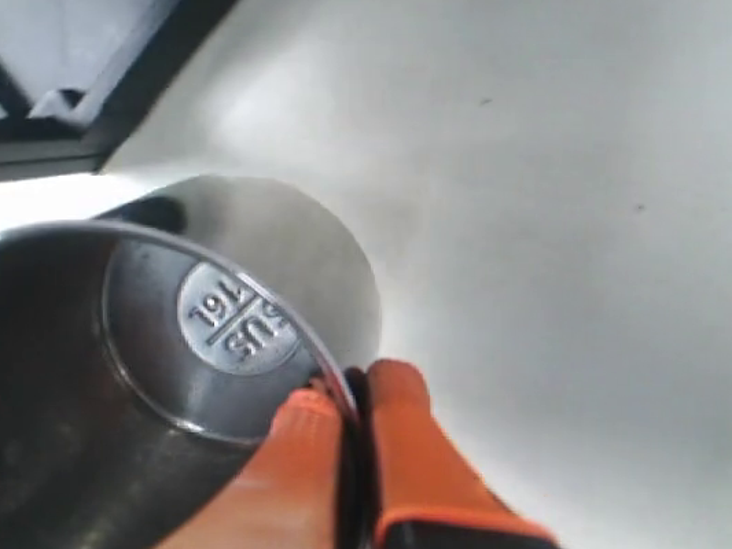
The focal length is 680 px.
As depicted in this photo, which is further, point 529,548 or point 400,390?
point 400,390

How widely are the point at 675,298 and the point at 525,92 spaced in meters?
0.072

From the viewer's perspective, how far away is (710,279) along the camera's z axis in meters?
0.188

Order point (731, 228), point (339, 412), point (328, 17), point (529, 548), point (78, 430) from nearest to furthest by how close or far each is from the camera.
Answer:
point (529, 548)
point (339, 412)
point (78, 430)
point (731, 228)
point (328, 17)

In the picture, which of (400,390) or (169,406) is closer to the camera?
(400,390)

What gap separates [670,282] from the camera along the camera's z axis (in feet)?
0.631

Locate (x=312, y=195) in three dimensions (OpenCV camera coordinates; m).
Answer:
(-0.019, -0.028, 0.235)

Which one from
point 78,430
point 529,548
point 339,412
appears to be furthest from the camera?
point 78,430

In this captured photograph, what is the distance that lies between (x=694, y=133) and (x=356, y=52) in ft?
0.338

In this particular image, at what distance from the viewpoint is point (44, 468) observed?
14.5 centimetres

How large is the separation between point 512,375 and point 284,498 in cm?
15.4

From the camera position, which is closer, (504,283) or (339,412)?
(339,412)

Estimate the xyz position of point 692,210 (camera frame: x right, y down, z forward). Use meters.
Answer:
(0.089, -0.018, 0.185)

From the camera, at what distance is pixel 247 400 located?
0.159m

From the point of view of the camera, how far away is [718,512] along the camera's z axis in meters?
0.202

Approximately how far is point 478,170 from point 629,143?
4.4cm

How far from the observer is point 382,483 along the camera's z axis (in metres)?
0.081

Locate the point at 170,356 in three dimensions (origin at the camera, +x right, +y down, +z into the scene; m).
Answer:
(-0.045, 0.019, 0.159)

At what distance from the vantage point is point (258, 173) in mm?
242

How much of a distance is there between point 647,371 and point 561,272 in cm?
3.7

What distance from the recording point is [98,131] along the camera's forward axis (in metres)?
0.242

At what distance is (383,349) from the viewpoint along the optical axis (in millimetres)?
237
